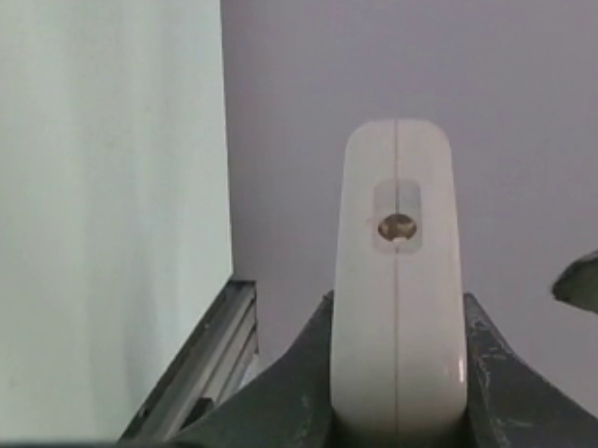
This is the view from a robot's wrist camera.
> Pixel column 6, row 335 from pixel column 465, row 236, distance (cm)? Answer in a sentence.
Measured in 3D, the distance from pixel column 6, row 335 to pixel column 465, row 236 is 50.1 centimetres.
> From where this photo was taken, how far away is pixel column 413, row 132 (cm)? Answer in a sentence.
Pixel column 413, row 132 is at a depth of 11.6 centimetres.
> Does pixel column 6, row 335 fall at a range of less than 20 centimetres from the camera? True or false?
false
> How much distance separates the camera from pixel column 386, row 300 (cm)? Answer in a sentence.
From where the picture was taken, pixel column 386, row 300 is about 9.5 centimetres away.
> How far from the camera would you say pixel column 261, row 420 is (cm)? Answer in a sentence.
The estimated depth of pixel column 261, row 420 from the camera is 9.2 centimetres.
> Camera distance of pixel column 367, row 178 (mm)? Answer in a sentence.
Measured from the camera, pixel column 367, row 178 is 110 millimetres away.
